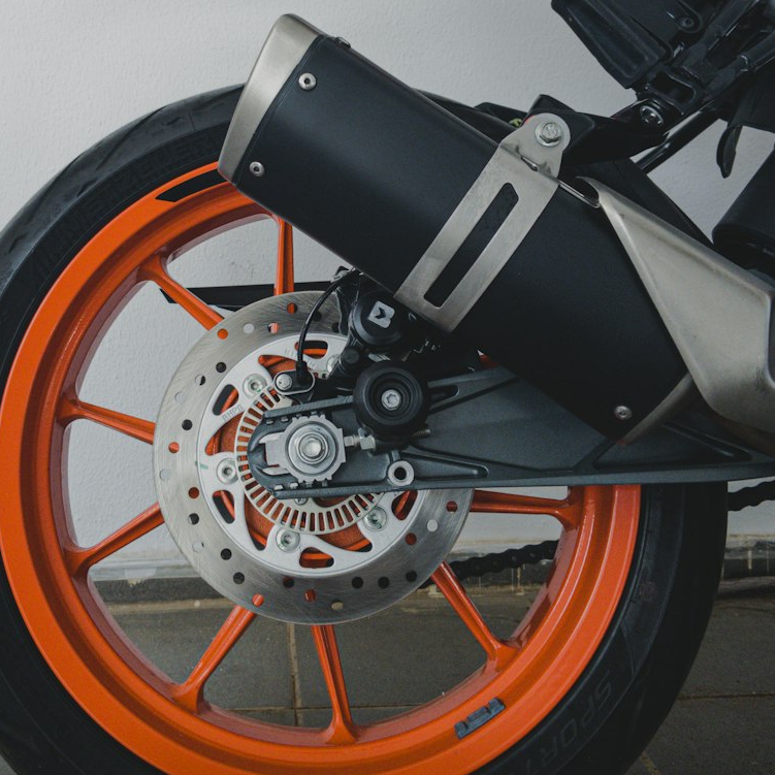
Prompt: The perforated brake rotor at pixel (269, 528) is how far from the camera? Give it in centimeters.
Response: 115.4 cm

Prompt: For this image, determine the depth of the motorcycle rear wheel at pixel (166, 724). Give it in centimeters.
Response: 116.4 cm

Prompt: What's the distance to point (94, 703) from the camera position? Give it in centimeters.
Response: 113.7 cm

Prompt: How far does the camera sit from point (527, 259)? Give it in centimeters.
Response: 101.6 cm

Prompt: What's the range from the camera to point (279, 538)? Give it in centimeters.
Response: 114.4 cm

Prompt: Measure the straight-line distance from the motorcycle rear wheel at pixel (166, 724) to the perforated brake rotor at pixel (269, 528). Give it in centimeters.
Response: 17.2 cm

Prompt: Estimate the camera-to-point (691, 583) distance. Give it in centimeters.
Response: 113.1 cm

